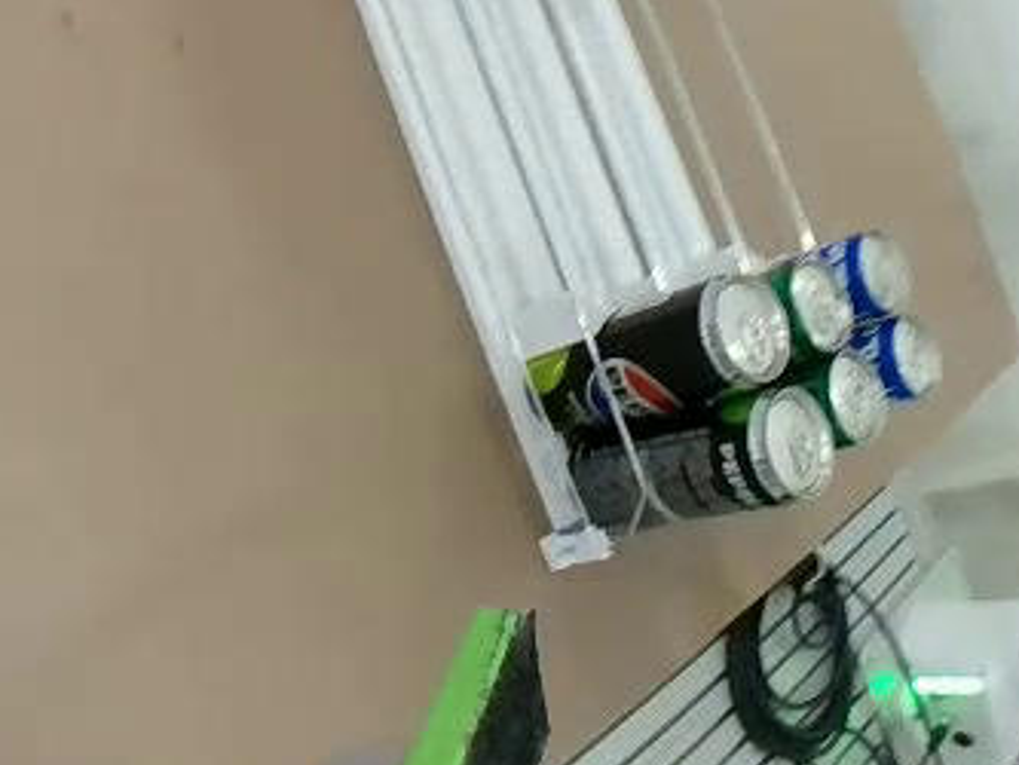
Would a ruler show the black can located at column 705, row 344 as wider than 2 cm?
yes
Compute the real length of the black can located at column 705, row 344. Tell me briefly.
close to 13.4 cm
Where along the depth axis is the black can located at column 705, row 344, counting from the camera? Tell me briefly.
Somewhere near 49.8 cm.
